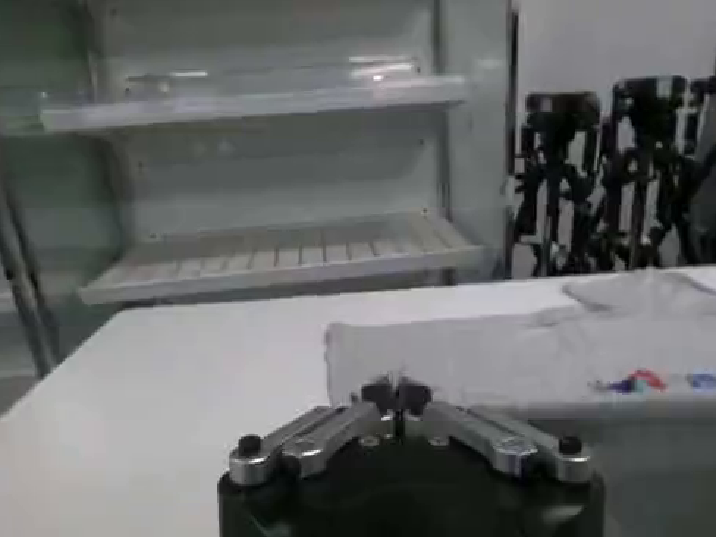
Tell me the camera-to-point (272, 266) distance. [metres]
approximately 1.118 meters
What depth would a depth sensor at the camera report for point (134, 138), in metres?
approximately 1.319 meters
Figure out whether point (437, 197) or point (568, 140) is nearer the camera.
point (568, 140)
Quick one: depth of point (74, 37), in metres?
approximately 1.207 meters
